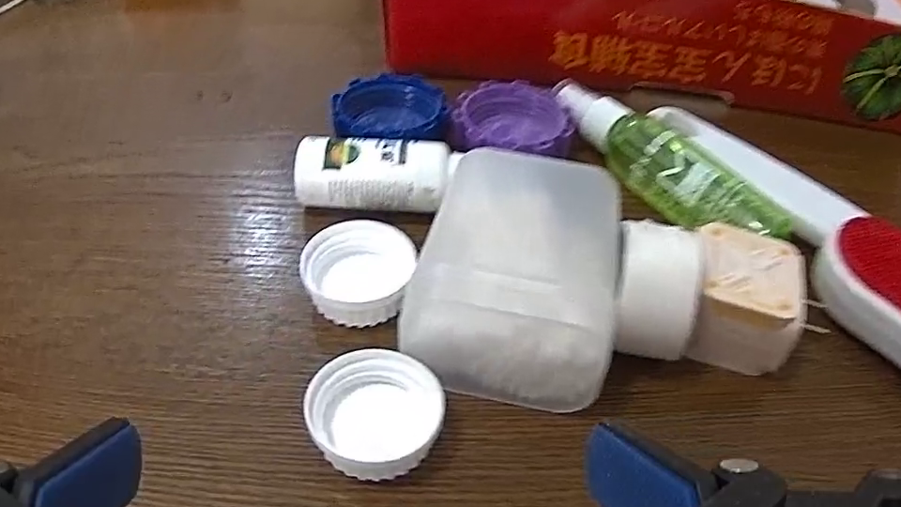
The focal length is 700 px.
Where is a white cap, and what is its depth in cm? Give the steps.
Pixel: (374, 414)
Endpoints: (326, 460), (422, 364)
Size in pixels = sqrt((422 - 326)^2 + (460 - 364)^2) = 136 px
Real size ≈ 4.2 cm
Distance = focal length * real size / size in pixels = 700 * 4.2 / 136 = 21.6 cm
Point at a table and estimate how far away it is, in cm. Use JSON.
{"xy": [89, 207], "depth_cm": 30.7}
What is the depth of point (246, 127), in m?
0.344
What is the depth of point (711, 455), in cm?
20.1
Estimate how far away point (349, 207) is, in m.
0.294
